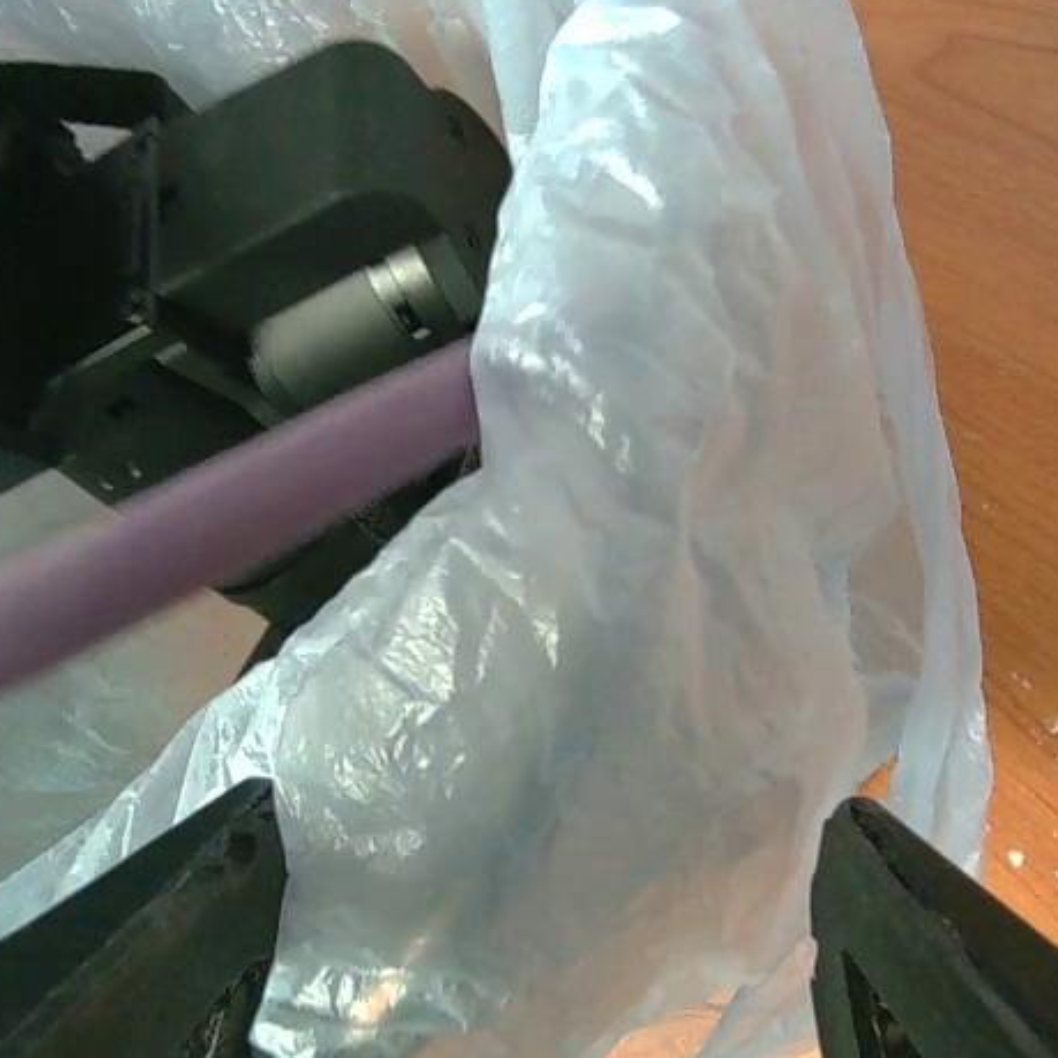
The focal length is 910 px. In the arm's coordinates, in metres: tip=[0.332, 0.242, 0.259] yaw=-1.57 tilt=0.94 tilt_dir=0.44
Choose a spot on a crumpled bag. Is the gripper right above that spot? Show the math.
Crumpled bag: pixel (671, 547)
Spot straight below the gripper: (958, 826)
Offset right in the image ~ 0.009 m (measured parallel to the ground, though from here the point appears left of the landing spot)
Offset up in the image ~ 0.031 m
Image right, in the arm's axes = (cos(yaw), sin(yaw)) = (cos(-1.57), sin(-1.57)) = (0.001, -1.000)
Image up, in the arm's axes = (-sin(yaw), cos(yaw)) = (1.000, 0.001)
Move = offset right * image right + offset up * image up = 0.009 * (0.001, -1.000) + 0.031 * (1.000, 0.001) = (0.031, -0.009) m
Target = tip + move = (0.332, 0.242) + (0.031, -0.009) = (0.363, 0.233) m
Distance to move = sqrt(0.031**2 + (-0.009)**2) = 0.032 m
Lined up (within 0.02 m)? 0.032 >= 0.02, so no
